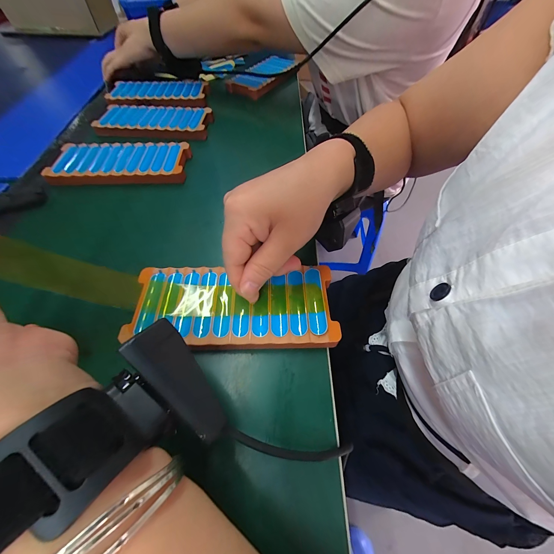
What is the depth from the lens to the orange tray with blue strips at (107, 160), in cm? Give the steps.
Edge pixels: (40, 173), (185, 171)
Actual span parallel to the image plane ≈ 19.7 cm
Apparent span = √((185 − 40)² + (173 − 171)²) = 145 px
Focal length ≈ 240 px
Depth = focal length × actual span / apparent span = 240 × 19.7 / 145 = 32.6 cm
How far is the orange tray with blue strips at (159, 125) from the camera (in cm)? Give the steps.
Edge pixels: (93, 121), (208, 124)
Actual span parallel to the image plane ≈ 18.7 cm
Apparent span = √((208 − 93)² + (124 − 121)²) = 115 px
Depth = focal length × actual span / apparent span = 240 × 18.7 / 115 = 39.0 cm
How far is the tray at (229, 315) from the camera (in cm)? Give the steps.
Edge pixels: (120, 329), (340, 328)
Actual span parallel to the image plane ≈ 18.8 cm
Apparent span = √((340 − 120)² + (329 − 328)²) = 220 px
Depth = focal length × actual span / apparent span = 240 × 18.8 / 220 = 20.5 cm
